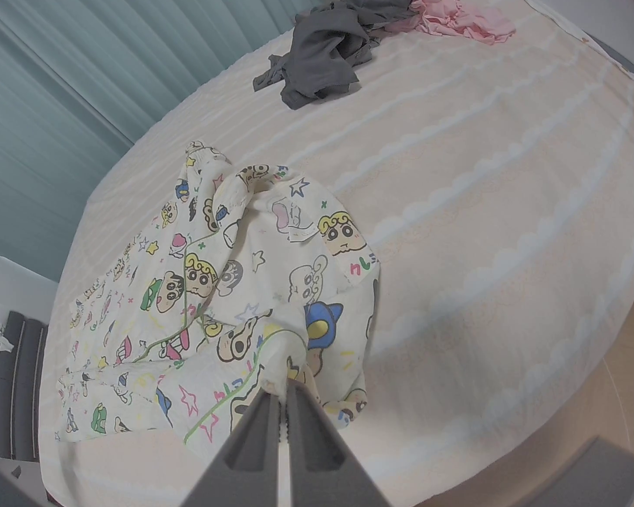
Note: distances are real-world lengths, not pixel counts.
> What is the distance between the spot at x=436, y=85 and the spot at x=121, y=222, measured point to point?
69.7 cm
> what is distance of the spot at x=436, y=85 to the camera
26.6 cm
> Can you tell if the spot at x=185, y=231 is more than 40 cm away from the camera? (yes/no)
No
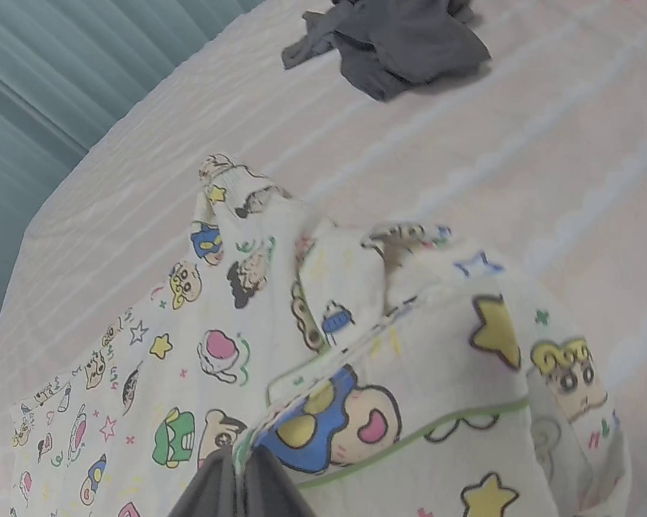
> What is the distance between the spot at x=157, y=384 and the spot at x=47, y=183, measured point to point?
153.5 cm
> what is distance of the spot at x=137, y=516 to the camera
15.9 cm
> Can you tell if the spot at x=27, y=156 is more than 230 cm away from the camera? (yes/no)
No
